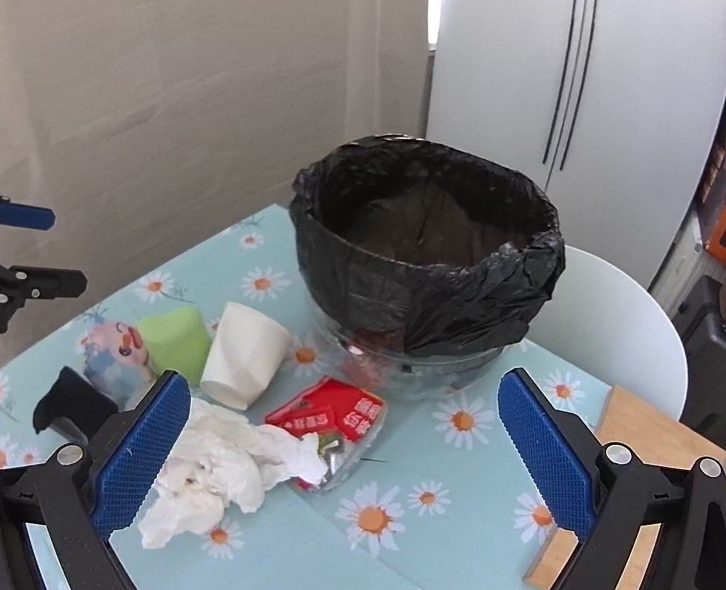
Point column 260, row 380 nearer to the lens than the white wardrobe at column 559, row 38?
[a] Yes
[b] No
a
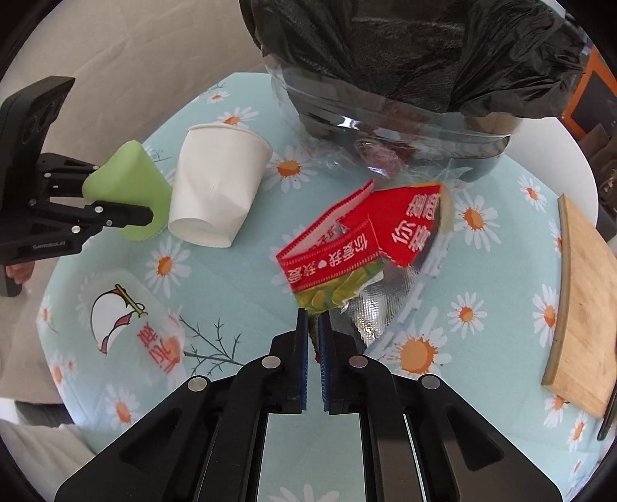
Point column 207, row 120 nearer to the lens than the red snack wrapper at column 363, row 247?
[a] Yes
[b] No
b
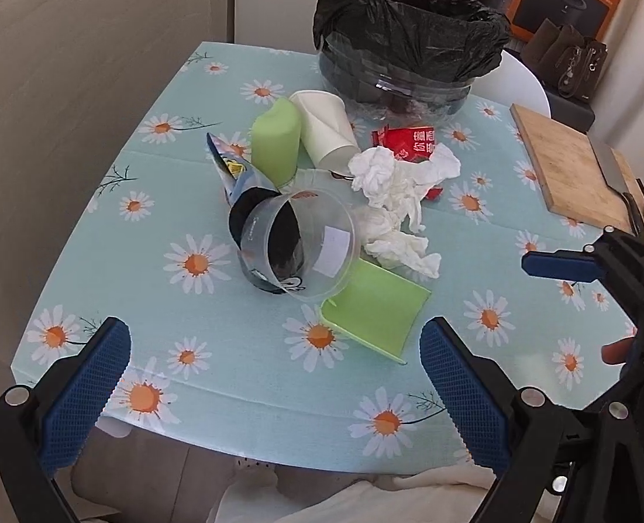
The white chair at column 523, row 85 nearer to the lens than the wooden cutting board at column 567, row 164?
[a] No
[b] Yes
a
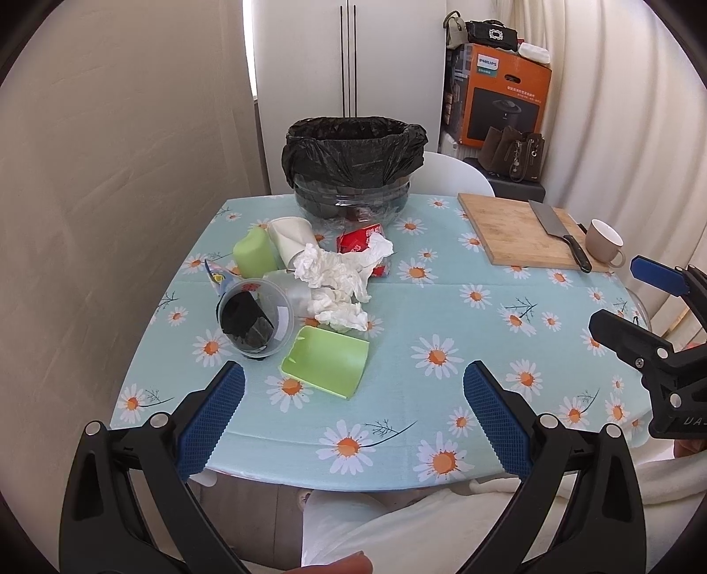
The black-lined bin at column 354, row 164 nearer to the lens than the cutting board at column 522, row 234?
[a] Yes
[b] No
a
